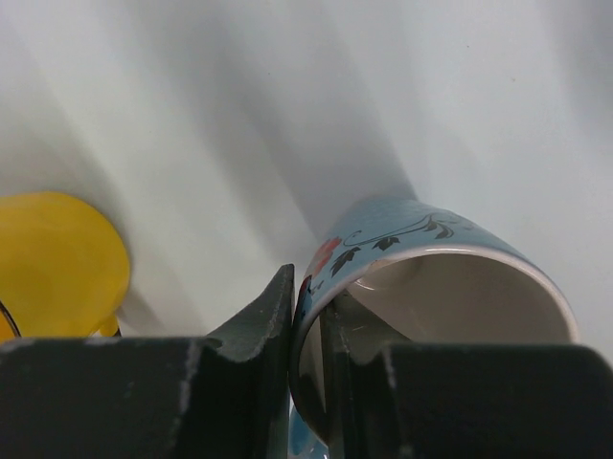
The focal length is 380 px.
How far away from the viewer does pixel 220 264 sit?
0.690 ft

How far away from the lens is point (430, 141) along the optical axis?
0.183 meters

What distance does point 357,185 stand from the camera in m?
0.192

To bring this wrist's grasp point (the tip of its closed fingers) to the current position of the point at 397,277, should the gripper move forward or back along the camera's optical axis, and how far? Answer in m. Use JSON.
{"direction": "forward", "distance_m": 0.048}

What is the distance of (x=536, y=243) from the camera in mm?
194

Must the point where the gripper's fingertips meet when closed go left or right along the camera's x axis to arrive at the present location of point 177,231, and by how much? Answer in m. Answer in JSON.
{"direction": "left", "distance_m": 0.072}

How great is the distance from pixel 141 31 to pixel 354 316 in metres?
0.171

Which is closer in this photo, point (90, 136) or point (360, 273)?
point (360, 273)

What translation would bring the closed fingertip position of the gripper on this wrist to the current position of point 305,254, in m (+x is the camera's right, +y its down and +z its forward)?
(-0.002, -0.004, 0.055)

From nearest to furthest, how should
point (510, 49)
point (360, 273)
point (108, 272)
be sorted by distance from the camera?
point (360, 273), point (510, 49), point (108, 272)

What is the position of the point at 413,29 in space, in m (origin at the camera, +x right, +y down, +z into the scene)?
(0.047, -0.092, 0.169)

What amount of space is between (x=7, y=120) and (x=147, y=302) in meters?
0.122

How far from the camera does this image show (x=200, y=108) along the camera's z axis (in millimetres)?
186

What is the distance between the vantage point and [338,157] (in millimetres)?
188

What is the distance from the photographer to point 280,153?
18.9cm

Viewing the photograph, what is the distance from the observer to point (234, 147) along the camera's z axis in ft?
0.624

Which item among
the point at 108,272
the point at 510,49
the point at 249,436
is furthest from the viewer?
the point at 108,272

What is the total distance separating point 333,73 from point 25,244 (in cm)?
15.3

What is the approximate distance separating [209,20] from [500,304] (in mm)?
176

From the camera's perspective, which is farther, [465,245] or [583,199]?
[583,199]

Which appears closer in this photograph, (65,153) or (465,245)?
(465,245)

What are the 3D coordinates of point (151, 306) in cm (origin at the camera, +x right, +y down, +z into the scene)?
(-9.5, 4.4, 22.2)

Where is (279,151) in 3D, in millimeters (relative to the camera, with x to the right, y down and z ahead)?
(-16, -41, 189)

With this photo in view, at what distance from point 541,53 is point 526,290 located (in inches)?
4.58

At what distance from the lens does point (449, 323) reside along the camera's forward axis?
16.3cm

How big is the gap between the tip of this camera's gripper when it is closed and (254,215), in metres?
0.064

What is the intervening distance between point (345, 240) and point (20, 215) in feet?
0.474
